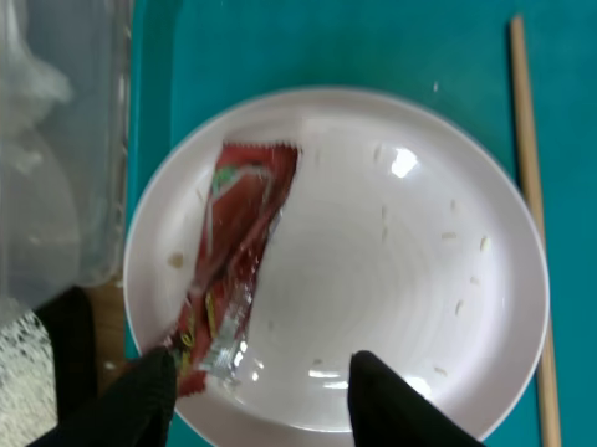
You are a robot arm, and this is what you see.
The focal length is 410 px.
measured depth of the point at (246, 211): 0.186 meters
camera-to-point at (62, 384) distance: 0.191 meters
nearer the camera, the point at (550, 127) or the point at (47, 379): The point at (550, 127)
